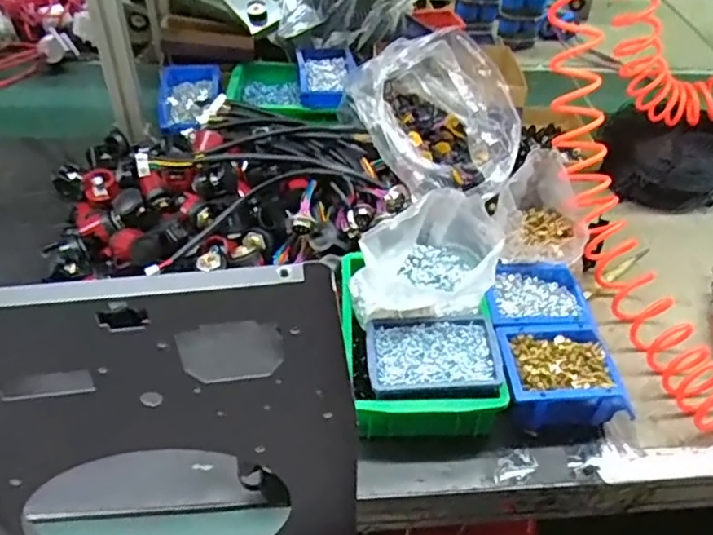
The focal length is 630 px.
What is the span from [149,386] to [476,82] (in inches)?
30.09

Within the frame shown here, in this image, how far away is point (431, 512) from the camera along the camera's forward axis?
72.1cm

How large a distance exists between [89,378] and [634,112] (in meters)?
0.994

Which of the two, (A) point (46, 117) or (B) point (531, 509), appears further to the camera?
(A) point (46, 117)

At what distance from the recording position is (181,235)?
0.855m

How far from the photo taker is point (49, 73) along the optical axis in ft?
4.197

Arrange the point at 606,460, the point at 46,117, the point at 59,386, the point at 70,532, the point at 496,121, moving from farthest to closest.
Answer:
the point at 46,117 → the point at 496,121 → the point at 606,460 → the point at 70,532 → the point at 59,386

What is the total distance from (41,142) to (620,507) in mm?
1077

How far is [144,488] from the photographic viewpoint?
686 millimetres

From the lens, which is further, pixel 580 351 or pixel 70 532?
pixel 580 351

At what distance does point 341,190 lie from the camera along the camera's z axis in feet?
2.921

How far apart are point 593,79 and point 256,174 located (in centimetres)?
48.9

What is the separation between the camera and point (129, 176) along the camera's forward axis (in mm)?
934

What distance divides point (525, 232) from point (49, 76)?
978 mm

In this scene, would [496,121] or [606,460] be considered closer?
[606,460]

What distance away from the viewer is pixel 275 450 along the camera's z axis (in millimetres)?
472

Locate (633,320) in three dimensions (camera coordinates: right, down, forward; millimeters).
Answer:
(369, 71, 826)

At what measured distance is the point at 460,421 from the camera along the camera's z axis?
727 mm

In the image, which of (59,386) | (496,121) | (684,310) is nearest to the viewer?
(59,386)

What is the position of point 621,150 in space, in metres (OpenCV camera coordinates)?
(0.438, -0.194, 1.029)

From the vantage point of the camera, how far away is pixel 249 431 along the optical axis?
44.7cm

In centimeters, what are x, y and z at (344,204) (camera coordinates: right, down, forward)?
(-1.7, -8.9, 89.1)

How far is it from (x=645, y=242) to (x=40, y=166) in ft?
3.251
